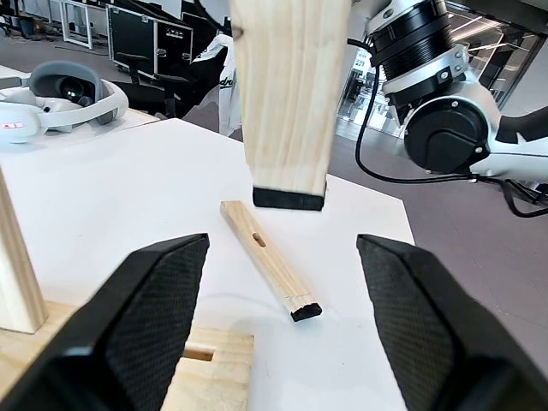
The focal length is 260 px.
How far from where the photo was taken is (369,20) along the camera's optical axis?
0.765ft

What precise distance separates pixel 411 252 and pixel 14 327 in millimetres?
275

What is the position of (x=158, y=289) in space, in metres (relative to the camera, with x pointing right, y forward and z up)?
(-0.031, 0.066, -0.017)

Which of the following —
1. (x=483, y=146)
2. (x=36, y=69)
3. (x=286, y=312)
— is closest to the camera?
(x=483, y=146)

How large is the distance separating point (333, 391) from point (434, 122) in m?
0.27

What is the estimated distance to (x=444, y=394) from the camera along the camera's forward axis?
52 millimetres

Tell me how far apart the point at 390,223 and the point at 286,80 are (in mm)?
512

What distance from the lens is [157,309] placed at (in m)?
0.07

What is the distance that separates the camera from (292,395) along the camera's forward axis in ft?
0.77

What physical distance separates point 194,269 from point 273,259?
0.26 meters

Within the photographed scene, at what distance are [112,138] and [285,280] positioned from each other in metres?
0.50

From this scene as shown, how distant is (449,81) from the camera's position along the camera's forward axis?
0.775 feet

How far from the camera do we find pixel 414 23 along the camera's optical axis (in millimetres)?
219

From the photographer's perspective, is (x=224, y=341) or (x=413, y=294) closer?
(x=413, y=294)

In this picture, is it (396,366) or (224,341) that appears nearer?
(396,366)

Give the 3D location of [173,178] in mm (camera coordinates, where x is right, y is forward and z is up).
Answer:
(-199, 484, 86)

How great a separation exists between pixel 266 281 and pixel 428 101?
262 mm

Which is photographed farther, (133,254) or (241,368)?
(241,368)

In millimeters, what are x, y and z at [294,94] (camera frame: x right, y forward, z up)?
(7, 121, 60)

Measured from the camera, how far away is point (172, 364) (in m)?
0.07

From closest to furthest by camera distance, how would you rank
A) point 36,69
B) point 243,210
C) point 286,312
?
point 286,312, point 243,210, point 36,69

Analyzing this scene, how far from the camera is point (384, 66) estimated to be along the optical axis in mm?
250

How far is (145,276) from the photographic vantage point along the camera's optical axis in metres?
0.06
